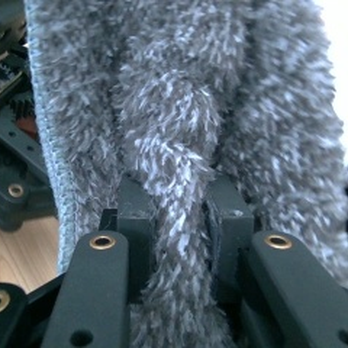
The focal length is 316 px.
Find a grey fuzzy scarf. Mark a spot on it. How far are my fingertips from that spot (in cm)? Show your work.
Where the fingertips would meet: pixel (170, 192), depth ≈ 11.2 cm
Grey fuzzy scarf: pixel (187, 109), depth ≈ 8.9 cm
Forward = object depth − fingertip depth = 8.9 − 11.2 = -2.3 cm
Right of the fingertips ≈ 0.3 cm
Down from the fingertips ≈ -2.5 cm
Total distance = √(forward² + right² + down²) = √((-2.3)² + 0.3² + (-2.5)²) = 3.4 cm
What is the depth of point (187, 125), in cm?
8.5
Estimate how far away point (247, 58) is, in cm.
8.6
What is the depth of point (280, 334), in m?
0.06
